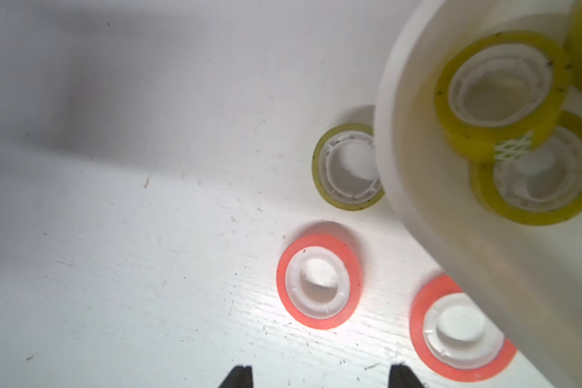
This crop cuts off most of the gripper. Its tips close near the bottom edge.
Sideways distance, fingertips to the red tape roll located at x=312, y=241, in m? Close to 0.004 m left.
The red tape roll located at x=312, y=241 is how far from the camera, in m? Its depth is about 0.171 m.
